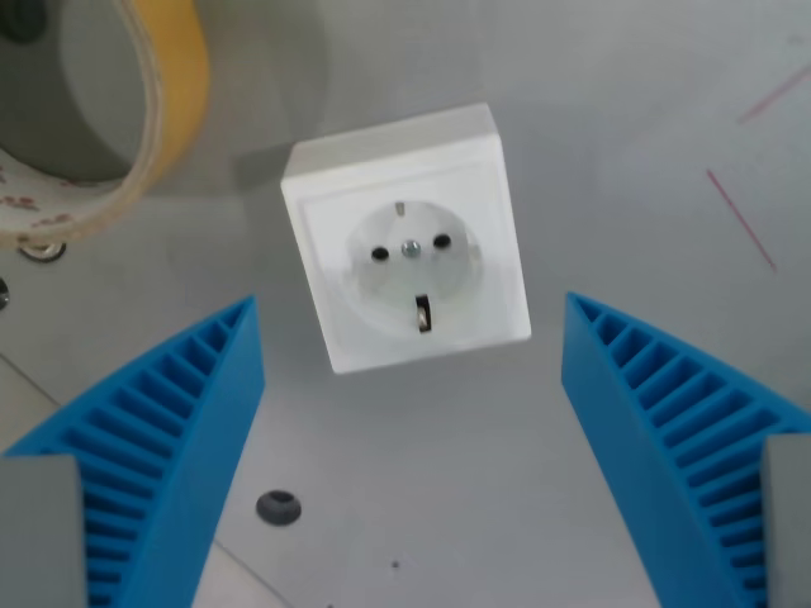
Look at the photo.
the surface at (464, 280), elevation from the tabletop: 1.7 inches.
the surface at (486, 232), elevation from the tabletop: 1.9 inches.
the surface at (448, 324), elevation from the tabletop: 1.9 inches.
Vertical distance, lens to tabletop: 9.8 inches.
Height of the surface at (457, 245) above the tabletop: 1.4 inches.
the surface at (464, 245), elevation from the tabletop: 1.6 inches.
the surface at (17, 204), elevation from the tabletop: 1.2 inches.
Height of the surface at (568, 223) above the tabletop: 0.0 inches.
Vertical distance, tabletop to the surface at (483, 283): 1.9 inches.
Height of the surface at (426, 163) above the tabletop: 1.8 inches.
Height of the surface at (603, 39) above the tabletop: 0.0 inches.
